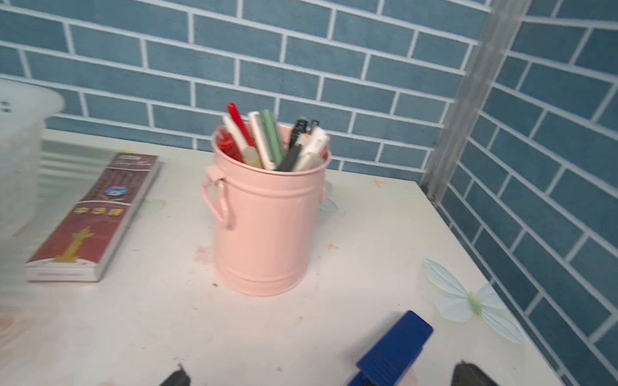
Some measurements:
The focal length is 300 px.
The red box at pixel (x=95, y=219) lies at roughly 28 cm from the camera.
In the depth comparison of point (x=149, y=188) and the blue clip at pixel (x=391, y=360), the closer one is the blue clip at pixel (x=391, y=360).
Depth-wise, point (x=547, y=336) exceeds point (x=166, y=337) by 13 cm.
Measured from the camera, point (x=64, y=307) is 22 cm away.
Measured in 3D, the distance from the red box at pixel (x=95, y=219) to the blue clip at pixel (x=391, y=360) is 28 cm.
